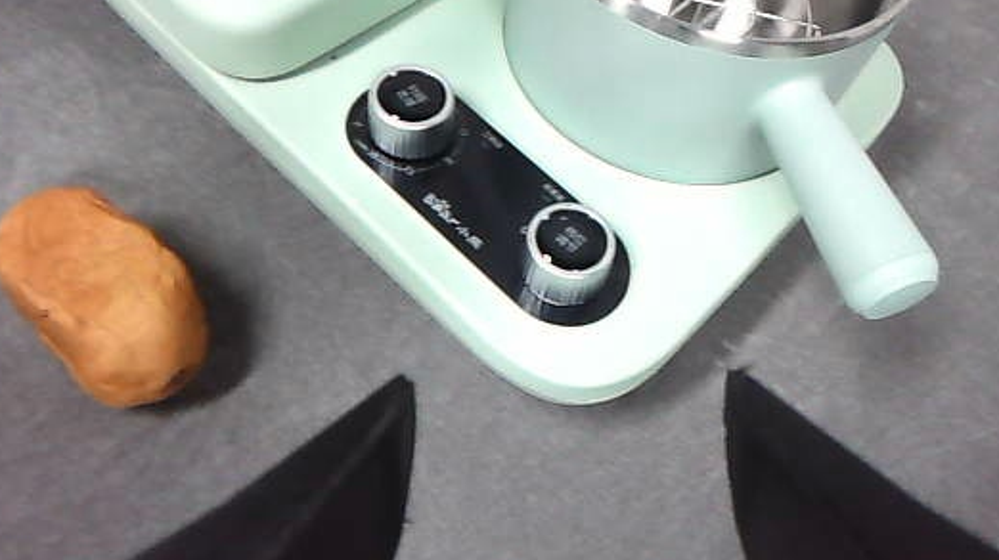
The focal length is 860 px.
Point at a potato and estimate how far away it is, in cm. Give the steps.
Position in the image: (104, 293)
Edges: (28, 196), (180, 386)
Span in the image = √((180 − 28)² + (386 − 196)²) = 243 px
Real span ≈ 9.0 cm
Depth = focal length × real span / span in the image = 860 × 9.0 / 243 = 31.9 cm
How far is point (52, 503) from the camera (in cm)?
30.3
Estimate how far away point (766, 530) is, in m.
0.10
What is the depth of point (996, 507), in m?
0.36
